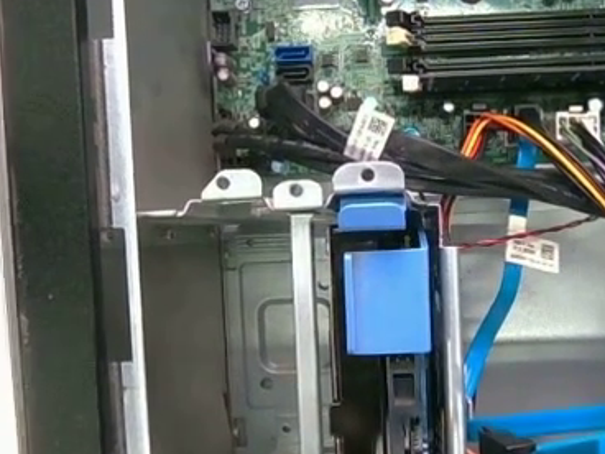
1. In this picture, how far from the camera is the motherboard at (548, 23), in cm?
28.4 centimetres.
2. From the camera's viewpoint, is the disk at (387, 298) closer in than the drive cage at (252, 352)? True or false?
True.
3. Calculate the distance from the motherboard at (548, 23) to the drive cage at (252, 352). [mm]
207 millimetres.
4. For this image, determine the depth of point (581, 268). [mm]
304 millimetres.
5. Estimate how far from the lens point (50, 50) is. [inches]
6.2 inches.
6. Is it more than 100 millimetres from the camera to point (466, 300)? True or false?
True.
